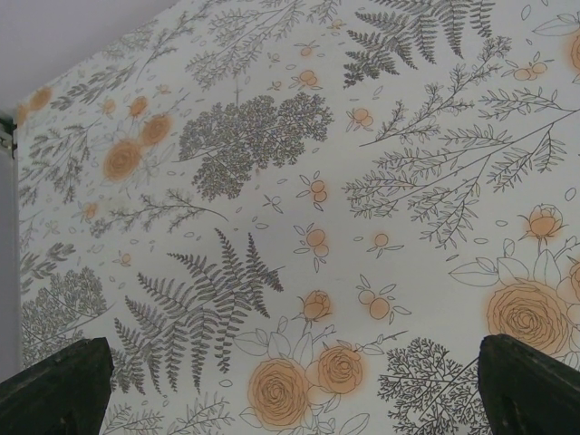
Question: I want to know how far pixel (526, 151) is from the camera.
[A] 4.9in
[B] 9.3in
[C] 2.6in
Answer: B

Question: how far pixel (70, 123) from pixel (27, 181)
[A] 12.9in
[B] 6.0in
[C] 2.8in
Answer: C

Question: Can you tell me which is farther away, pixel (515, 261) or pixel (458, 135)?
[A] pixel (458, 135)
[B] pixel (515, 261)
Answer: A

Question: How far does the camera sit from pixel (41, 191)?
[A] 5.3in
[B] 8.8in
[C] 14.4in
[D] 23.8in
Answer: C

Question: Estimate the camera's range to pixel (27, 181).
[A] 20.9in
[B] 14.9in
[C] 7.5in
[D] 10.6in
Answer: B

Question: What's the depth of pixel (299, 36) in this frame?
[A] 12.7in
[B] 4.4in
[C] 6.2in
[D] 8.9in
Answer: A

